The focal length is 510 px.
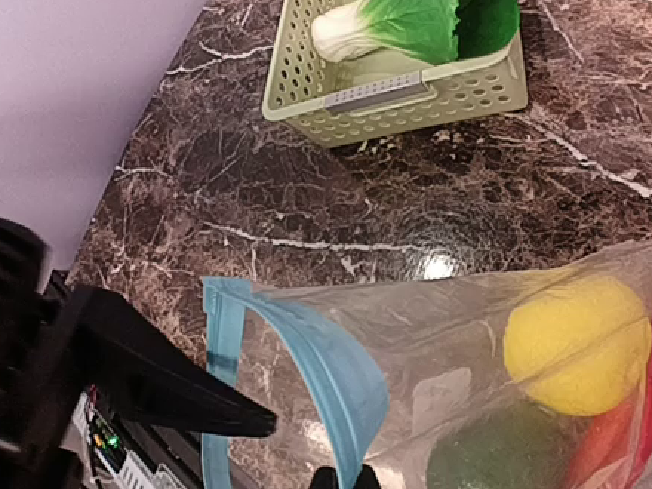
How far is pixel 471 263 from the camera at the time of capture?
0.355 m

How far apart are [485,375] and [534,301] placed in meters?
0.042

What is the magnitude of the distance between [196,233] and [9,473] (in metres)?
0.417

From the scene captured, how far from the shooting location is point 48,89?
2.069 ft

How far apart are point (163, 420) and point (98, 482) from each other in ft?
1.419

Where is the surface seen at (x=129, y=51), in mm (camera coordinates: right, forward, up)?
(-304, 702, 294)

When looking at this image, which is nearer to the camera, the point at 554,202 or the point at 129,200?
the point at 554,202

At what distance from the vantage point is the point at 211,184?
0.554 meters

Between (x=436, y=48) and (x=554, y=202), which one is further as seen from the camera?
(x=554, y=202)

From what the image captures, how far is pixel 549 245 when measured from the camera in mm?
326

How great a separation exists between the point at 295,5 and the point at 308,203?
195mm

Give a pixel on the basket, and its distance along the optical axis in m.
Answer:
(387, 95), 0.349 m

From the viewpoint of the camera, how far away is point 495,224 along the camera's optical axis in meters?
0.353

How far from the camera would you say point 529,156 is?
1.157ft

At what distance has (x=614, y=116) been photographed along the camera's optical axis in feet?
1.051

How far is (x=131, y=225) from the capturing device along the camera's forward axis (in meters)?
0.628

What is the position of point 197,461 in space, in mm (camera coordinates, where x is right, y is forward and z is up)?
(-122, 440, -205)

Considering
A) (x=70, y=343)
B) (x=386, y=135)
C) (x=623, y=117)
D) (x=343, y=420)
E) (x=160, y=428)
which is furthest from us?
(x=160, y=428)
